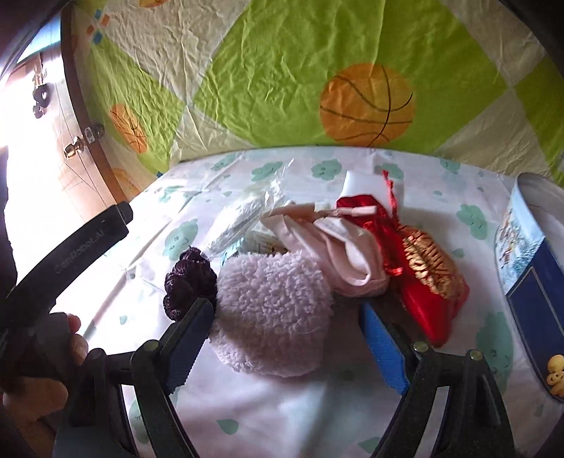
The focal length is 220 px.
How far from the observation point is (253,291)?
114mm

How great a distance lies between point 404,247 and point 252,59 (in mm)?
327

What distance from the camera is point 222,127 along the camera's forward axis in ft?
1.16

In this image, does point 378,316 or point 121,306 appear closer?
point 378,316

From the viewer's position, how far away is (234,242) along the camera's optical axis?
0.14 metres

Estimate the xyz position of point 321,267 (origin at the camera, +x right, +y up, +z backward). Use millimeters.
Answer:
(20, -13, -116)

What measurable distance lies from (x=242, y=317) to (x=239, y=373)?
0.155 feet

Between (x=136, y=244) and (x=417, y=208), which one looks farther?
(x=136, y=244)

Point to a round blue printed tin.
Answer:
[532, 282]

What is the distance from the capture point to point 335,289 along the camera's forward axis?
115 millimetres

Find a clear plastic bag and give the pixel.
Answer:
(243, 215)

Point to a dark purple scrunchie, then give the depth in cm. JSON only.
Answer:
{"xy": [189, 282], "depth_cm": 12.8}

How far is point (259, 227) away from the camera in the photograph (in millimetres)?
142

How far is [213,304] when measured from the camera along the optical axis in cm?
12.5

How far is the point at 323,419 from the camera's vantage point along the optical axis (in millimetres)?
92

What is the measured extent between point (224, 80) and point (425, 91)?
0.31m

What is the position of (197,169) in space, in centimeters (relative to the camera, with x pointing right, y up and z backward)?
(-17.6, 14.9, -39.8)

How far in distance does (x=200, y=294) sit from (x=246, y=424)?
0.09 meters

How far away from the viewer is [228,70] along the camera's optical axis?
257 mm

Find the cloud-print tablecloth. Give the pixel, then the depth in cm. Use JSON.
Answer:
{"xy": [282, 405], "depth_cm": 10.2}

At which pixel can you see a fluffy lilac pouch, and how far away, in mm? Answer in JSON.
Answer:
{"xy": [273, 310], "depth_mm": 108}

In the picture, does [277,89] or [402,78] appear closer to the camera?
[402,78]
